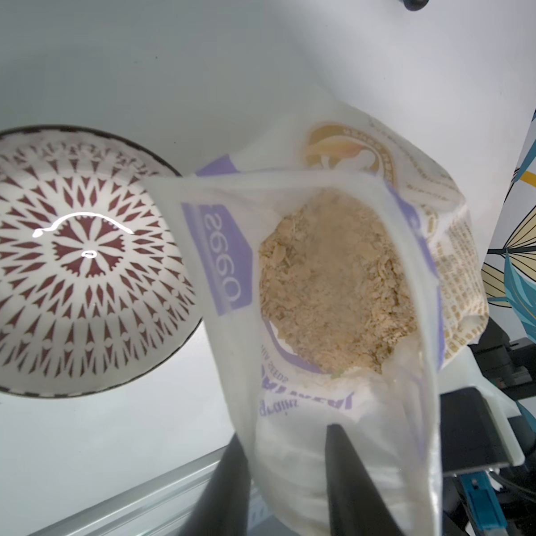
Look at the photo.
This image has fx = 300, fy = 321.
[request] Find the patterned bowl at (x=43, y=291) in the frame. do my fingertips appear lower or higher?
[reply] In the frame, the fingertips appear lower than the patterned bowl at (x=43, y=291).
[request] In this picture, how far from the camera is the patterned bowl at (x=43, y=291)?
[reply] It's about 155 mm away.
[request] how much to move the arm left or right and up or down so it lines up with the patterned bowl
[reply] Approximately 127 mm to the left and 7 mm up.
